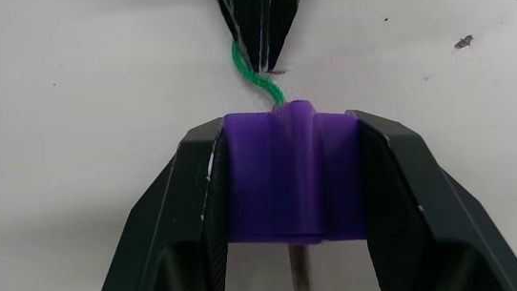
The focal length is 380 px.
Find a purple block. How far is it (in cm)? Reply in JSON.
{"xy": [297, 178], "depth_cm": 7.9}
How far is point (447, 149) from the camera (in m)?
0.106
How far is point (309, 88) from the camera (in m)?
0.109
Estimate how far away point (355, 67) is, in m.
0.112
